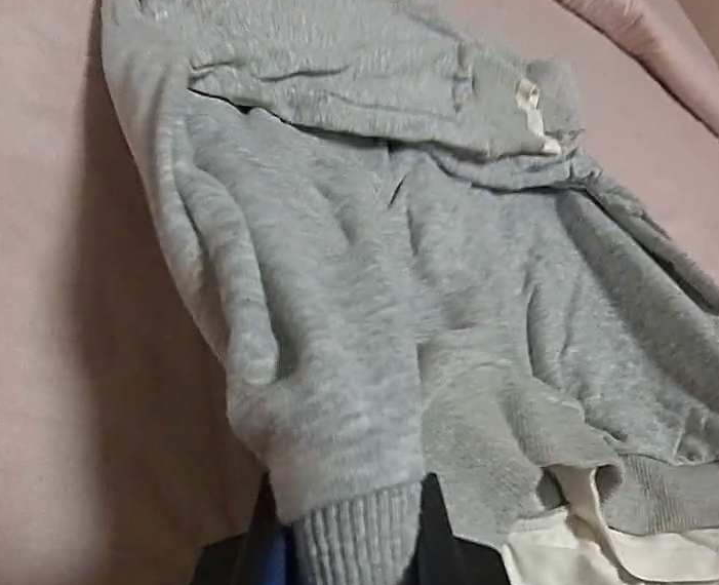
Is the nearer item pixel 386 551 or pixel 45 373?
pixel 386 551

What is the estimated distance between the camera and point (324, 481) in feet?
0.333

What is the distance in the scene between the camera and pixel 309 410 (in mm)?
112

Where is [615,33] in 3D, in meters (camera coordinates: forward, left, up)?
(0.842, -0.384, 0.396)

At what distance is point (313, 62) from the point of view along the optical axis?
0.332m

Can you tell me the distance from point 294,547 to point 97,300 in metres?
0.153

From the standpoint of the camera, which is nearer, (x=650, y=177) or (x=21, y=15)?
(x=21, y=15)

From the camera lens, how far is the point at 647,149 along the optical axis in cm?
69.8

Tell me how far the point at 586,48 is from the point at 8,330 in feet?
2.555

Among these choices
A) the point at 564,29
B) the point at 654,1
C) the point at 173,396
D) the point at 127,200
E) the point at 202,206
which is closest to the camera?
the point at 202,206

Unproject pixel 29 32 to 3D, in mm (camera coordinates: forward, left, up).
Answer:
(256, 158, 128)

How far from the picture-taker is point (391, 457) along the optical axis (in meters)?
0.106

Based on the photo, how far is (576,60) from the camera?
2.306 ft

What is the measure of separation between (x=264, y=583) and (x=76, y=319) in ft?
0.516

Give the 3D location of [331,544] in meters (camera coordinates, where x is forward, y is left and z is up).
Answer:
(0.096, 0.004, -0.040)

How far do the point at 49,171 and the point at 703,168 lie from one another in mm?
888

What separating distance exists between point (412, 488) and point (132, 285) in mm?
162

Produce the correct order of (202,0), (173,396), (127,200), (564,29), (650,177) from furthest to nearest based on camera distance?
(564,29)
(650,177)
(202,0)
(127,200)
(173,396)

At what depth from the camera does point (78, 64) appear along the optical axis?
0.864ft

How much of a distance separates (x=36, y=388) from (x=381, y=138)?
221 mm

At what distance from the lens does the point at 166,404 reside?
0.707 ft

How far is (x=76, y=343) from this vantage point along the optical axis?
0.206 meters

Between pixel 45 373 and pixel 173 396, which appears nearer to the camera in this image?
pixel 45 373
